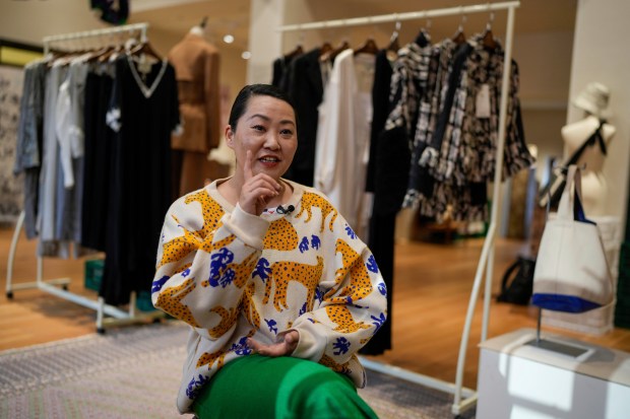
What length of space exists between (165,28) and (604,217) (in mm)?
6510

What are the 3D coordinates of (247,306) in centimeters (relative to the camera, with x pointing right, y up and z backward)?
(-16, -24, -146)

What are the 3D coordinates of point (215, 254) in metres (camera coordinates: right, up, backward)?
(-0.21, -0.10, -1.30)

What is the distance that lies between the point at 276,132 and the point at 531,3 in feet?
17.6

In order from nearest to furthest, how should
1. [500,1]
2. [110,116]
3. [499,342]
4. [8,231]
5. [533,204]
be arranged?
[499,342], [110,116], [500,1], [8,231], [533,204]

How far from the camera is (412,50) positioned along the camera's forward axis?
9.89 feet

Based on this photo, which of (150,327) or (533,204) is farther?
(533,204)

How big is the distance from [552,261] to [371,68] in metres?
1.52

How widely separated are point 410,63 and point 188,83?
173cm

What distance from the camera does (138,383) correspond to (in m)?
2.96

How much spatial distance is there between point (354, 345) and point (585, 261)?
123 cm

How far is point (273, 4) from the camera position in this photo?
5215mm

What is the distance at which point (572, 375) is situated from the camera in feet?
7.16

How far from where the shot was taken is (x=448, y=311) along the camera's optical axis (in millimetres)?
4926

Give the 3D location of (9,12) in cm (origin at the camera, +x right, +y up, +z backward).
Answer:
(-125, 81, -249)

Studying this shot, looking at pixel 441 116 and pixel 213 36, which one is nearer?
pixel 441 116

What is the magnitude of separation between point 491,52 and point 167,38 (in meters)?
6.83

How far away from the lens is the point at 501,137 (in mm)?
2740

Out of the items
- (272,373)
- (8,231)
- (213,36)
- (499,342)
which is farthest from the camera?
(213,36)

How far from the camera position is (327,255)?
1.61 metres

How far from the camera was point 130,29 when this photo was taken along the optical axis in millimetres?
3807

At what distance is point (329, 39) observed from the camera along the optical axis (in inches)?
225

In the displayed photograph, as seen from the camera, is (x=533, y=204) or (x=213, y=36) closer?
(x=213, y=36)
